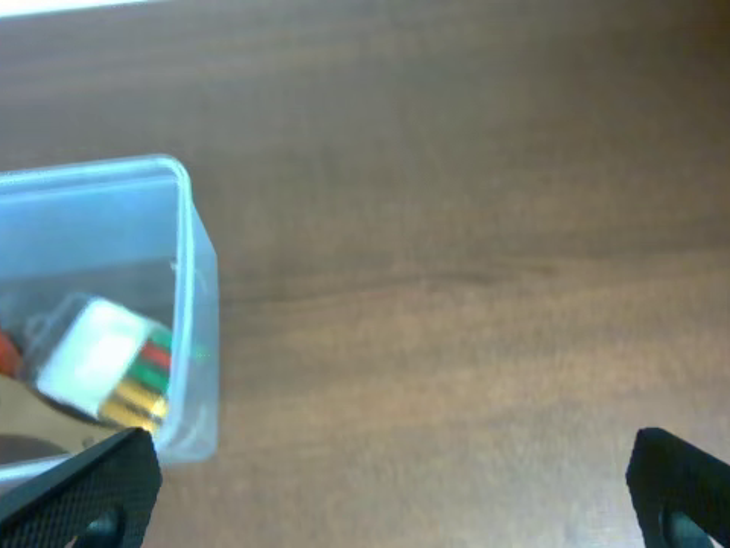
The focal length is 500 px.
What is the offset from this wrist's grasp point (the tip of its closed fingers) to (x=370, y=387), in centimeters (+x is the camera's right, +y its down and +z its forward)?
(0.0, 4.5, 25.3)

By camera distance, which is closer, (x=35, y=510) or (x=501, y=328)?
(x=35, y=510)

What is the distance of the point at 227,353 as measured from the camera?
36.6 centimetres

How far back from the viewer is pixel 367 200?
425 millimetres

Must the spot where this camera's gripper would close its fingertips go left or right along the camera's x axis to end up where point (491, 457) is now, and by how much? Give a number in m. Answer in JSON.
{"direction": "right", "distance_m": 0.080}

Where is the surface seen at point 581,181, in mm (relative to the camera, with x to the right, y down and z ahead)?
(191, -81, 425)

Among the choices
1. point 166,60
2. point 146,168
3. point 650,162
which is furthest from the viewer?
point 166,60

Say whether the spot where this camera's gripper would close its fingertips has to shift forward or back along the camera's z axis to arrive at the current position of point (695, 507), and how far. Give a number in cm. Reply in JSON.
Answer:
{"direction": "back", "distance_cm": 2.3}

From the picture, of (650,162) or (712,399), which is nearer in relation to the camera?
(712,399)

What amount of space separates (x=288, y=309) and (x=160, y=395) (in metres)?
0.10

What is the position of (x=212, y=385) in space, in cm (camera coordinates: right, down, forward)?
(-10.4, 7.6, 34.1)

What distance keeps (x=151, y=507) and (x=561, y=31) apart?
58.3 cm

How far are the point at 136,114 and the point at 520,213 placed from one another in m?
0.38

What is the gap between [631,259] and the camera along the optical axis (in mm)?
386

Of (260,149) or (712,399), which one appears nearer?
(712,399)

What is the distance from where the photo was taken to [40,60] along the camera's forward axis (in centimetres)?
53.2

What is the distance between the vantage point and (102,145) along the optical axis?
470 mm

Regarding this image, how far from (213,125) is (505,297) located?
31.5 centimetres

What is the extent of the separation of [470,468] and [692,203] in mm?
297

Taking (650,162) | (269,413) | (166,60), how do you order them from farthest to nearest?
(166,60) → (650,162) → (269,413)

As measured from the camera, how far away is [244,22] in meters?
0.55

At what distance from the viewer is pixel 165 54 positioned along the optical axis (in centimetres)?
52.8

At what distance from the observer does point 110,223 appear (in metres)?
0.36

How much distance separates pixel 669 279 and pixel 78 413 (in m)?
0.44

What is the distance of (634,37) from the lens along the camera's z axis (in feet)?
1.68

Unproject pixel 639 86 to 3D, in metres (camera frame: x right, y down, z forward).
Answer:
(0.275, -0.188, 0.478)

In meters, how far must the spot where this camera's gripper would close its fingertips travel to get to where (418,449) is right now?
0.25
